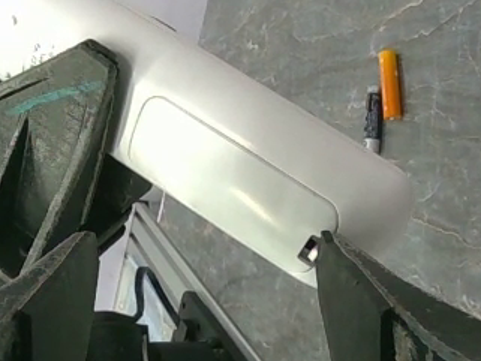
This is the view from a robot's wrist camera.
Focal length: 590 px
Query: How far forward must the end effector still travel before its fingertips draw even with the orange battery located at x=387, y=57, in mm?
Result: approximately 198 millimetres
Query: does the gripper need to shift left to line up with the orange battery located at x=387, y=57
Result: no
